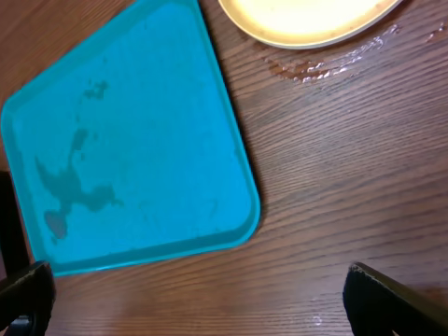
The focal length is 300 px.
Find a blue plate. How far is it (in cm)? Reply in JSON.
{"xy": [137, 194], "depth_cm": 39.6}
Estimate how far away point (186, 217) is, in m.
0.36
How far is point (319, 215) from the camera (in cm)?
28.9
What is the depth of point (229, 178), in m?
0.33
